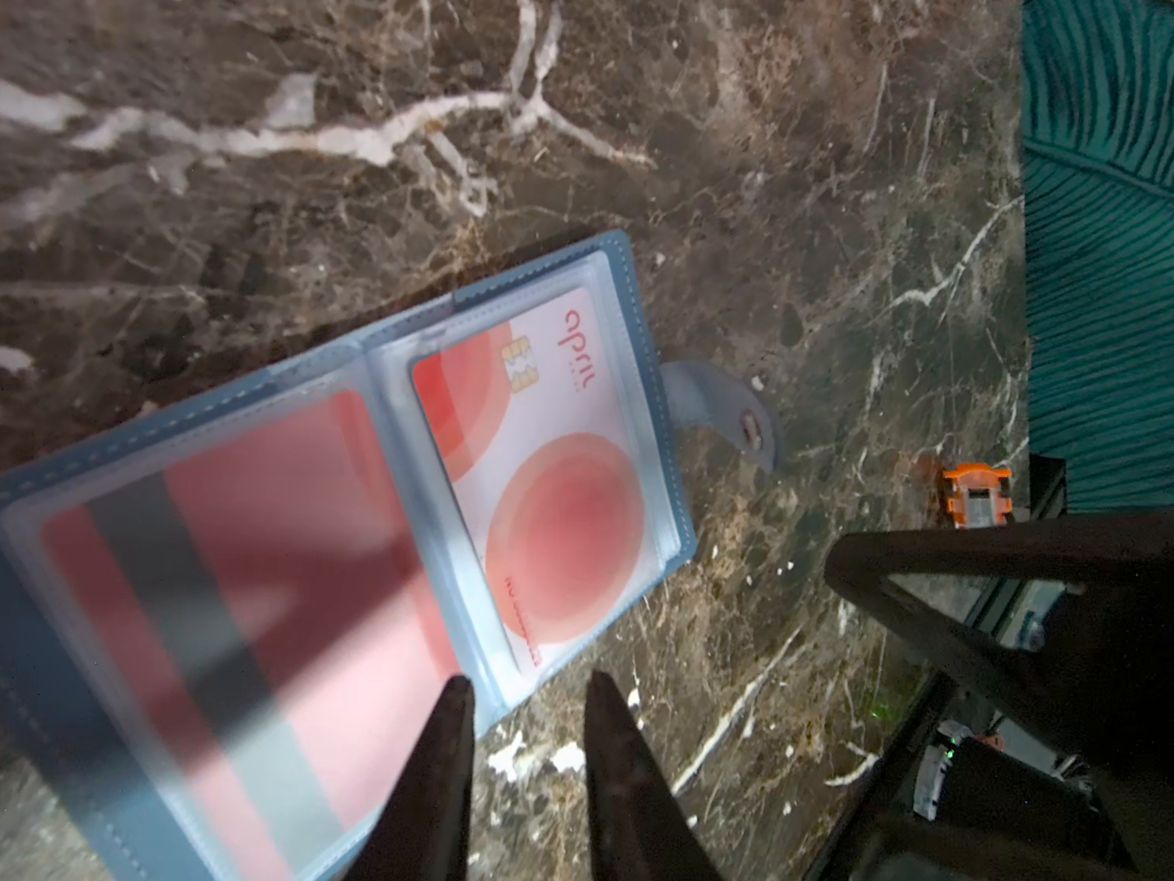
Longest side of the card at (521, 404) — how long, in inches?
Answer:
3.4 inches end to end.
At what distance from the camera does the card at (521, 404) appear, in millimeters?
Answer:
Estimated at 132 millimeters.
